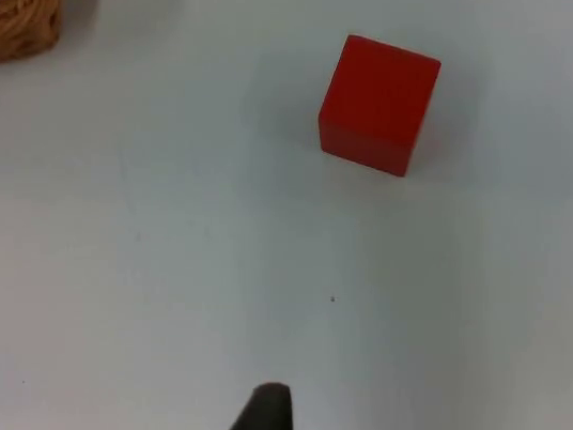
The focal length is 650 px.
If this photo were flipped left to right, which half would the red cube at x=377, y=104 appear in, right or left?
left
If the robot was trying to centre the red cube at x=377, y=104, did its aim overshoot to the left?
yes
